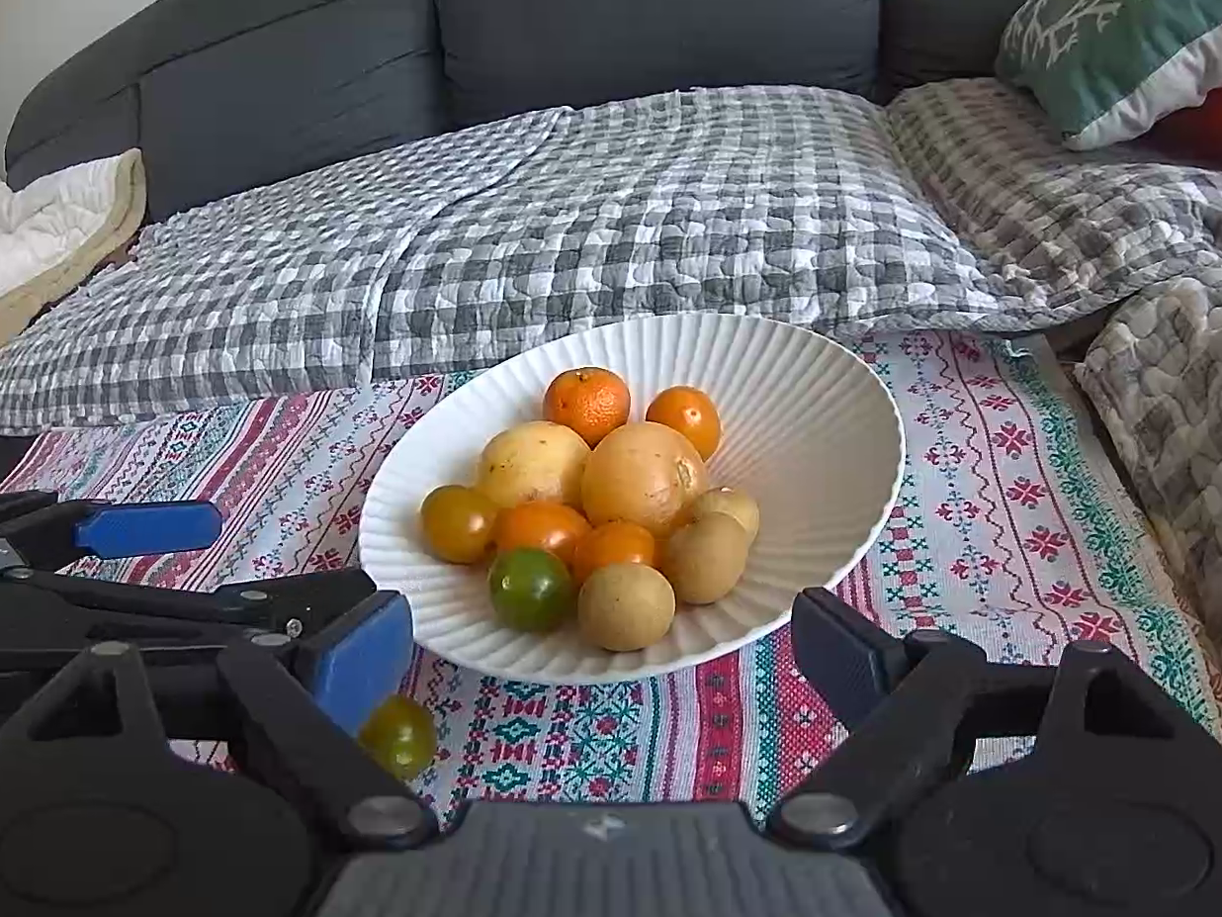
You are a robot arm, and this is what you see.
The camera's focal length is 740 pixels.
**Which direction on screen, down or up, brings the tan round fruit at 626,603 to the cloth at 840,215?
A. up B. down**
A. up

**Up or down in the image: which way must the plate at 813,433 move to reach the tan round fruit at 626,603?
A. up B. down**
B. down

**Which horizontal direction in the frame leads the cloth at 840,215 to the tan round fruit at 626,603?
A. right B. left**
B. left

**Is the tan round fruit at 626,603 a place that the cloth at 840,215 reaches by moving closer to the camera or farther from the camera?
A. closer B. farther**
A. closer

